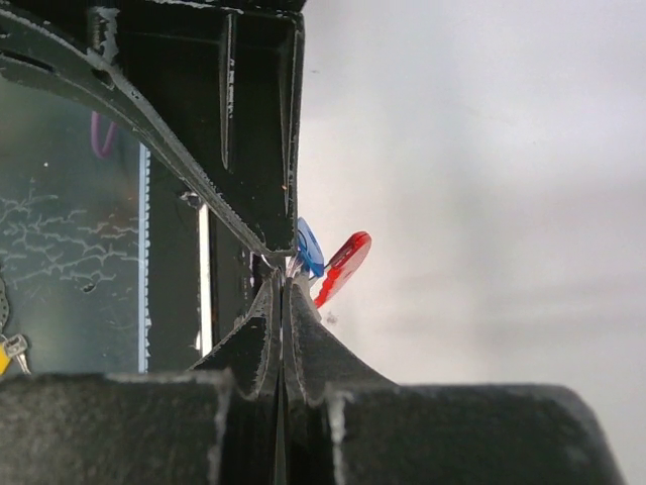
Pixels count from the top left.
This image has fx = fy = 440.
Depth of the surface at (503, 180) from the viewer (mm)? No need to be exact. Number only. 503
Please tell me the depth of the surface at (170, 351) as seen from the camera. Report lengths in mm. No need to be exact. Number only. 450
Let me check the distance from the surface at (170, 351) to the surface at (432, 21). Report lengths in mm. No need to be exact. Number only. 497
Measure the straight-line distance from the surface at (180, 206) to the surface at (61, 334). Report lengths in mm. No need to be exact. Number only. 191
